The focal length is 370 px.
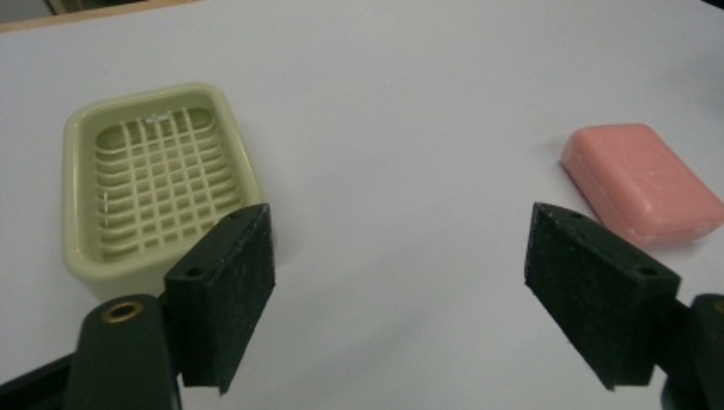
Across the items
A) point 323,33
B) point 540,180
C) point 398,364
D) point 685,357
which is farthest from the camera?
point 323,33

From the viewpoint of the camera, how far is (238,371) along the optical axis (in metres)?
0.16

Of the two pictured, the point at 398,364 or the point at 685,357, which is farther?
the point at 398,364

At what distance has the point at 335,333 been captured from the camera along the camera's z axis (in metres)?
0.17

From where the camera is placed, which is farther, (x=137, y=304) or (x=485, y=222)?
(x=485, y=222)

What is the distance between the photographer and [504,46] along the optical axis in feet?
1.09

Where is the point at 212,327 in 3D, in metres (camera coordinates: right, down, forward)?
(-0.027, 0.022, 0.067)

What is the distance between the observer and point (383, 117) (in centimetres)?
26.4

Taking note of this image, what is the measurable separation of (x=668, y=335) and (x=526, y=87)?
27.0 cm

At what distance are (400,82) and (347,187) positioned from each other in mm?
116

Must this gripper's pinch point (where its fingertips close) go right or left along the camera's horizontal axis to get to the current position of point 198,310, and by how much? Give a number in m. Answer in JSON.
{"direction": "left", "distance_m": 0.039}

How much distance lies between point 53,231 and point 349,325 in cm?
16.4

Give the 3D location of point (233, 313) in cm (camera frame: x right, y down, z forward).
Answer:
(-2.6, 2.2, 7.5)

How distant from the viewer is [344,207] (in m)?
0.21

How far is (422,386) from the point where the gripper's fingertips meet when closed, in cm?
8.4

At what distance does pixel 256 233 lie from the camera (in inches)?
3.43

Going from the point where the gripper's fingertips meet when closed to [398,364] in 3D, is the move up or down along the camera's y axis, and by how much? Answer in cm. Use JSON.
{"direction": "down", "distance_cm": 6.3}

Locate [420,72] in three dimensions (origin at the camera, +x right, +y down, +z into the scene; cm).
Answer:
(4.8, -10.8, 30.1)

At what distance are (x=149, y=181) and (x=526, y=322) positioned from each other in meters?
0.20

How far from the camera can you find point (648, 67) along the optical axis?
32.6 centimetres

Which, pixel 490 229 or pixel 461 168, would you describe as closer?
pixel 490 229

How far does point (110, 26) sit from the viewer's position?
1.042 feet

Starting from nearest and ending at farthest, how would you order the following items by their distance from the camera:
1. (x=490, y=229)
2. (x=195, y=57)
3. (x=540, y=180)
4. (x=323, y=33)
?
(x=490, y=229), (x=540, y=180), (x=195, y=57), (x=323, y=33)

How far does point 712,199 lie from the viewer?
0.20 m

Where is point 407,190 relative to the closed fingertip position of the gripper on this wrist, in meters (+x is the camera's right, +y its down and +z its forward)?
(0.018, -0.016, 0.111)

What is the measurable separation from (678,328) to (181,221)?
19.1cm

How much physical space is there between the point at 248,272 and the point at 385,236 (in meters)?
0.13
